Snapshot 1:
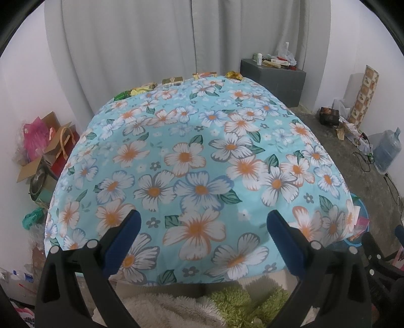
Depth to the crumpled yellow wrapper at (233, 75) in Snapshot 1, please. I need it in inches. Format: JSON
{"result_in": 18.5}
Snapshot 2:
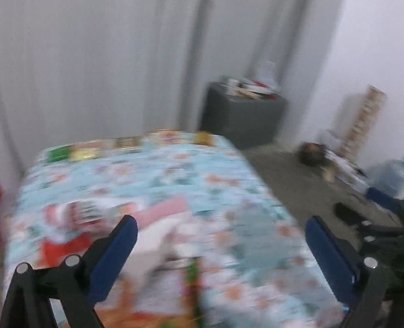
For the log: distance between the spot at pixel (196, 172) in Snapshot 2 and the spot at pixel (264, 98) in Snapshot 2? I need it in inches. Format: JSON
{"result_in": 40.5}
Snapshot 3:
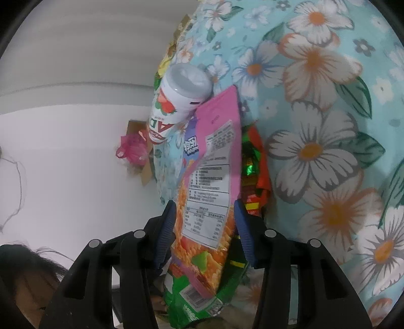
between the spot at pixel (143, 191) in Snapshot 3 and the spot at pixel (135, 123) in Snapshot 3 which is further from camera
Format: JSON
{"result": "spot at pixel (143, 191) in Snapshot 3"}
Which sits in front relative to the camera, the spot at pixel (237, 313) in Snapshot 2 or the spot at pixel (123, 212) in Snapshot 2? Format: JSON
{"result": "spot at pixel (237, 313) in Snapshot 2"}
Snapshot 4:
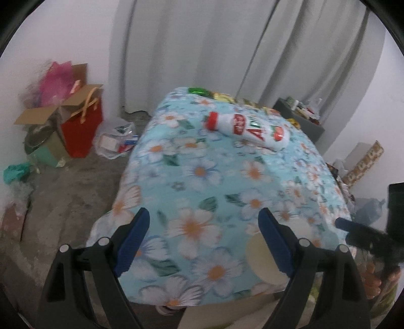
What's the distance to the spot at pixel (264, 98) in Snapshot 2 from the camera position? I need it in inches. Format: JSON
{"result_in": 51.3}
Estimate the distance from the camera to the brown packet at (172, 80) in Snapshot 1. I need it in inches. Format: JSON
{"result_in": 18.3}
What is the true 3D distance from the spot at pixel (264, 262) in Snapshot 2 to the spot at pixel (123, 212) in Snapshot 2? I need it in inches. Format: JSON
{"result_in": 10.2}
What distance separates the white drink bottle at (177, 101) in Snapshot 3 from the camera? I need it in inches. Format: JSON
{"result_in": 7.5}
